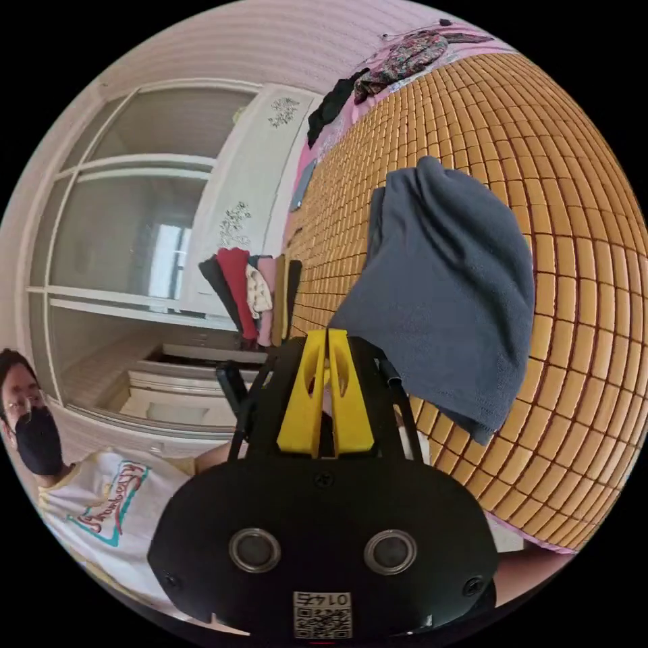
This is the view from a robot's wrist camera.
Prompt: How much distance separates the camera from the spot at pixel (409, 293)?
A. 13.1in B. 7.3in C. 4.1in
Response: B

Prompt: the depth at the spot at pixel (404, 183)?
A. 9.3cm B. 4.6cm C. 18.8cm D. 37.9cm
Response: C

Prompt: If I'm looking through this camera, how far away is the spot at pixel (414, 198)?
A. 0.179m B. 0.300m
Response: A

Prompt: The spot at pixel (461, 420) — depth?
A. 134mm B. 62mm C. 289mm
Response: A

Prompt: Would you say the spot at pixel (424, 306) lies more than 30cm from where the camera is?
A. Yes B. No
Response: B

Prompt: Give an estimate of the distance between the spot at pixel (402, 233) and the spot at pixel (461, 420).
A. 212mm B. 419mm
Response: A

